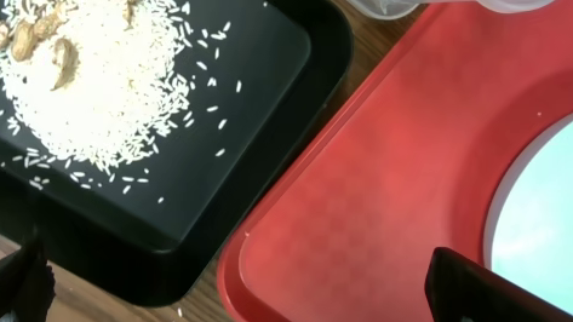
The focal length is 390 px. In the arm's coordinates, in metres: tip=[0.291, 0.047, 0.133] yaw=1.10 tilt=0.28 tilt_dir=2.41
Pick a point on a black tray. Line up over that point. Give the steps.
Black tray: pixel (137, 243)
Spot straight below the gripper: (220, 142)
Offset right in the image ≈ -0.052 m
Offset up in the image ≈ -0.065 m
Image right, in the arm's axes = (cos(yaw), sin(yaw)) = (cos(1.10), sin(1.10)) = (0.454, 0.891)
Image up, in the arm's axes = (-sin(yaw), cos(yaw)) = (-0.891, 0.454)
Move = offset right × image right + offset up × image up = -0.052 × (0.454, 0.891) + (-0.065) × (-0.891, 0.454) = (0.034, -0.076) m
Goal = tip + move = (0.291, 0.047) + (0.034, -0.076) = (0.325, -0.029) m
Length of the move = √(0.034² + (-0.076)²) = 0.083 m
Already lined up (within 0.02 m)? 0.083 ≥ 0.02, so no
